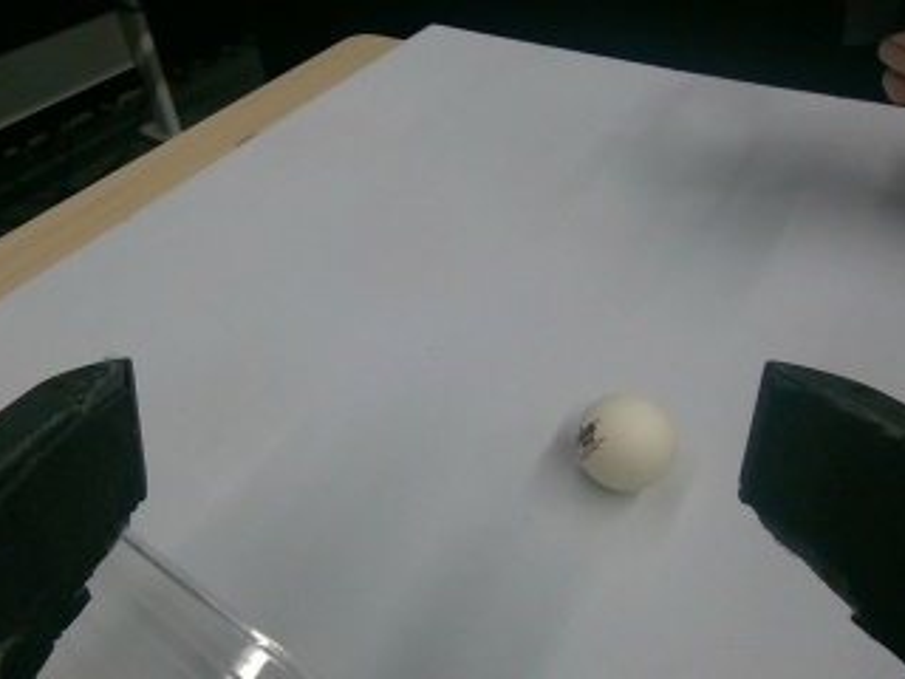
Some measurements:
Q1. Estimate the small white ping-pong ball's real width, not how big it looks in the image.
A1. 0.036 meters

Q2. How far back from the lens is the small white ping-pong ball?
A2. 0.239 meters

